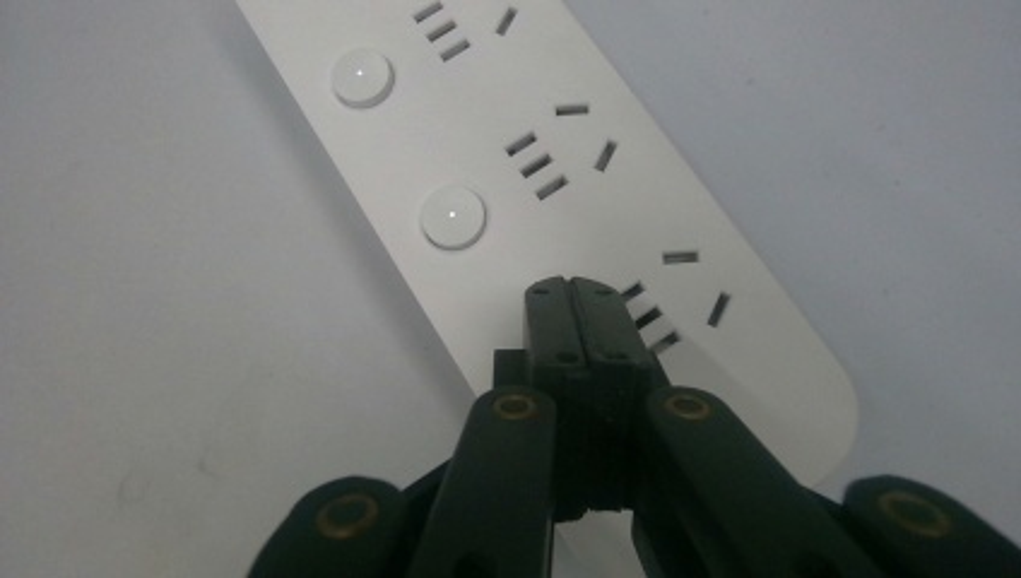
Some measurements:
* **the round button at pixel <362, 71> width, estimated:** 1.4 centimeters
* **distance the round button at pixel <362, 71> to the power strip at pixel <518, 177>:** 4.5 centimeters
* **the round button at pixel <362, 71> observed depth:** 12.1 centimeters
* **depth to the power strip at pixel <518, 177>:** 11.5 centimeters
